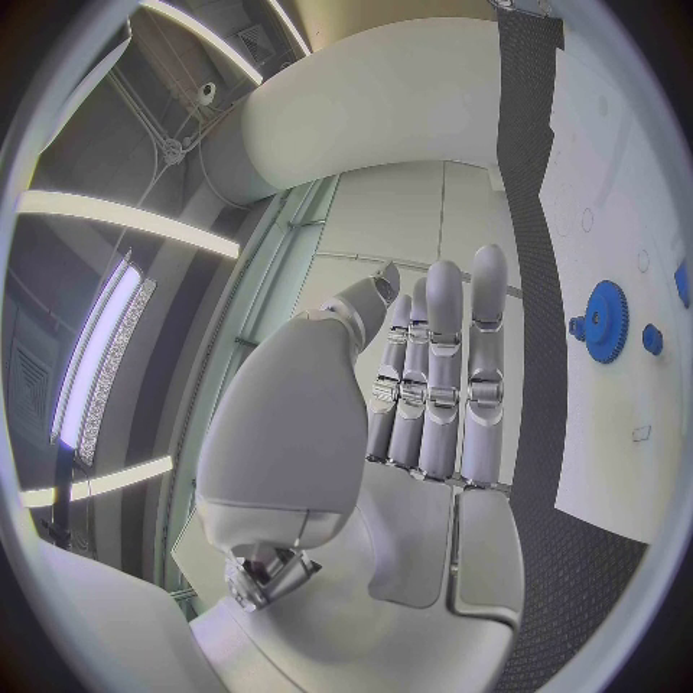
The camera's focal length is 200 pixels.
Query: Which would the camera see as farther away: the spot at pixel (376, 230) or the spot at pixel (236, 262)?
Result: The spot at pixel (236, 262).
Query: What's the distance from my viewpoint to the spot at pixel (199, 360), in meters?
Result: About 1.41 m.
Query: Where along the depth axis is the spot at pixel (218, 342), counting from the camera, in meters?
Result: About 1.55 m.
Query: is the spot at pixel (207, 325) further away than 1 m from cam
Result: Yep.
